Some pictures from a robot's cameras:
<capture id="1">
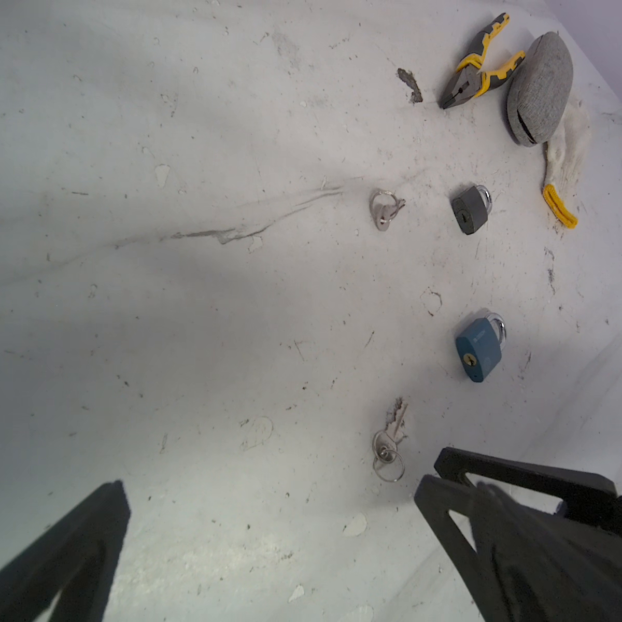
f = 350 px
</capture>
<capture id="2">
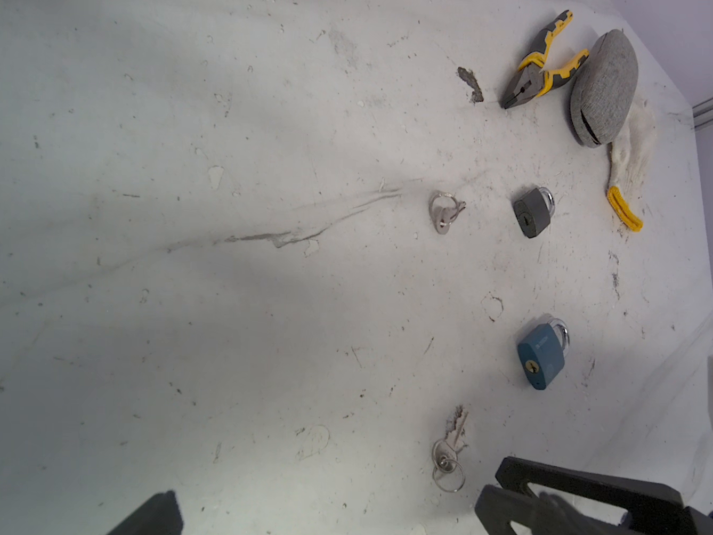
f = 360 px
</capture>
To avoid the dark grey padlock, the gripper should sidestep left.
